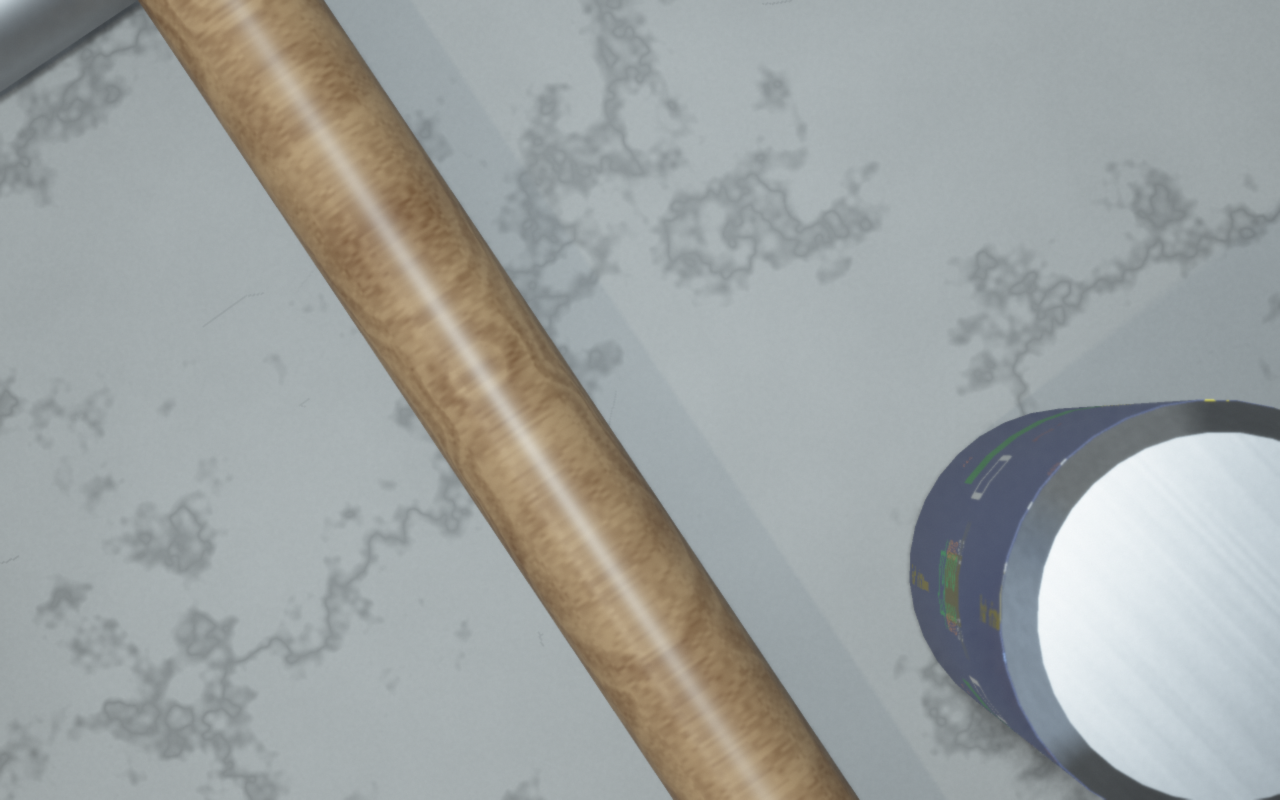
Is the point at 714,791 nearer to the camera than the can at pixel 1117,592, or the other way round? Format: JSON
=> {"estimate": "can at pixel 1117,592"}
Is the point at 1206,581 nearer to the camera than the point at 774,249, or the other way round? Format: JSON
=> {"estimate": "point at 1206,581"}
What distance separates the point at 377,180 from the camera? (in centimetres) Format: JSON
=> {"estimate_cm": 47.7}
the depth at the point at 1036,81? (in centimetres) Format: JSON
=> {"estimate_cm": 50.2}
